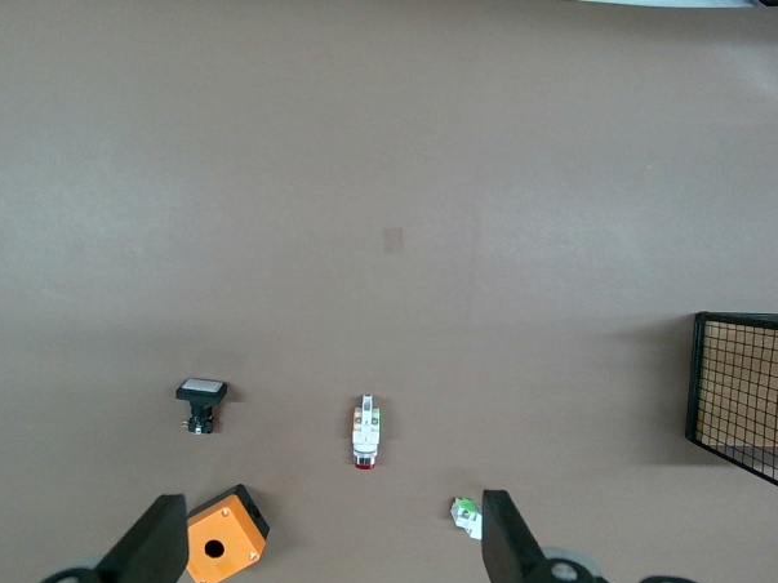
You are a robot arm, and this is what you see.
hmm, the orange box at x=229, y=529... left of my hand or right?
left

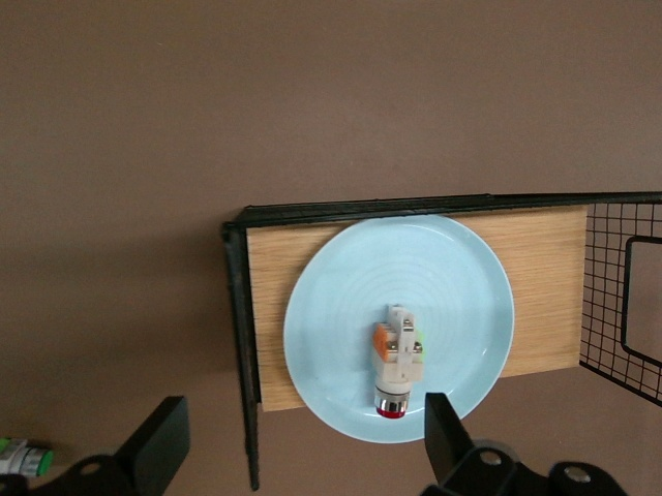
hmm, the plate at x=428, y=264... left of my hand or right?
right

